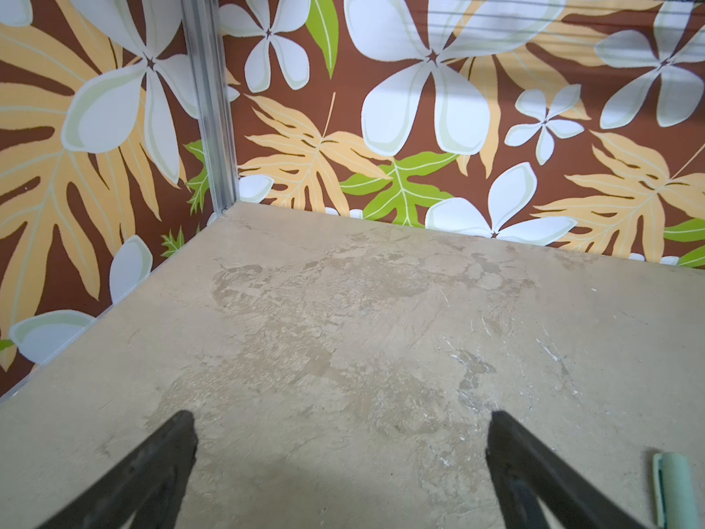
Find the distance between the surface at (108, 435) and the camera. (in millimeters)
approx. 196mm
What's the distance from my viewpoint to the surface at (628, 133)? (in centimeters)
approx. 41.4cm
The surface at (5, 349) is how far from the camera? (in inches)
approx. 9.5in
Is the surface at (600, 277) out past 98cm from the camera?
nope
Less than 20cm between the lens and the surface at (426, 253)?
nope
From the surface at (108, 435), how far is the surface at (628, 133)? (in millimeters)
approx. 642mm
